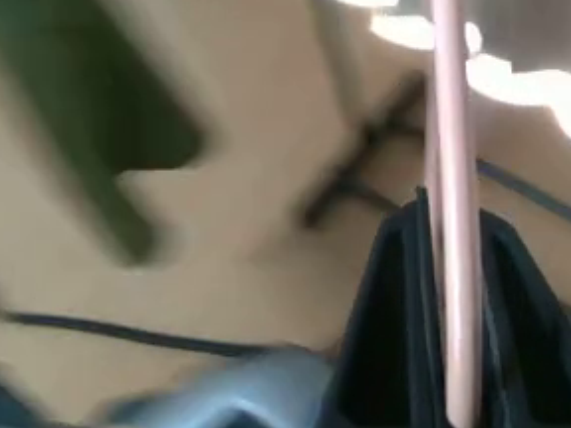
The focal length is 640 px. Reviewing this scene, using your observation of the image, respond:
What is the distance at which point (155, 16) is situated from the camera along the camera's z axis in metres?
1.454

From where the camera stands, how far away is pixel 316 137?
120.5cm

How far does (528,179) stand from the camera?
1038mm

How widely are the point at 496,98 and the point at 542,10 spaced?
6.97 inches

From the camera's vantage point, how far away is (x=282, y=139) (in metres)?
1.224

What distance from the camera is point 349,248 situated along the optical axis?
109.7 centimetres

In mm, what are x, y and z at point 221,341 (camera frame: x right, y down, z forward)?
(-103, 217, 1100)

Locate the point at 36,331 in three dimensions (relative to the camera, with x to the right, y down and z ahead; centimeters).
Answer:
(-43.7, 21.4, 122.4)

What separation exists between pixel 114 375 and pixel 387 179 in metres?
0.577

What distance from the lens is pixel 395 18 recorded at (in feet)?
4.058

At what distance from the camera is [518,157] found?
3.484 feet

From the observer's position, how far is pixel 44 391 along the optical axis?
1.171 meters

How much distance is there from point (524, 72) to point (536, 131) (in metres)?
0.121

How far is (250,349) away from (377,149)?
414 millimetres

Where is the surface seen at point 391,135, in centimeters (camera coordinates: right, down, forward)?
(19.5, -14.0, 115.4)

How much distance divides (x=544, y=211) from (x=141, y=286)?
28.26 inches

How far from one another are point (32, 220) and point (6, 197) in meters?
0.090

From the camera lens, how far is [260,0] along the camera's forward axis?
1371 millimetres
